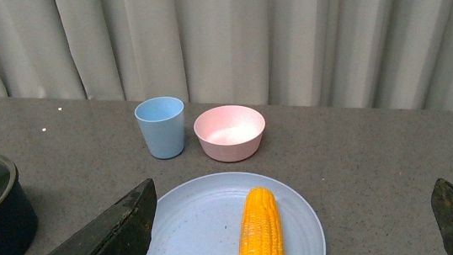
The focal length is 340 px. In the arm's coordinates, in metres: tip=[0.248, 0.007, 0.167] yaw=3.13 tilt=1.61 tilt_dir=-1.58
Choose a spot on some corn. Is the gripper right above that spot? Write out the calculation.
Corn: pixel (261, 246)
Where the gripper would land: below the image
Gap right in the image ≈ -0.014 m
Gap up in the image ≈ 0.168 m
Image right, in the arm's axes = (cos(yaw), sin(yaw)) = (cos(3.13), sin(3.13)) = (-1.000, 0.012)
Image up, in the arm's axes = (-sin(yaw), cos(yaw)) = (-0.012, -1.000)
Move = gap right · image right + gap up · image up = -0.014 · (-1.000, 0.012) + 0.168 · (-0.012, -1.000) = (0.012, -0.168) m
New position = tip + move = (0.248, 0.007) + (0.012, -0.168) = (0.260, -0.161) m
Distance to move = √(0.012² + (-0.168)²) = 0.168 m
Lined up (within 0.02 m)? 0.168 ≥ 0.02, so no
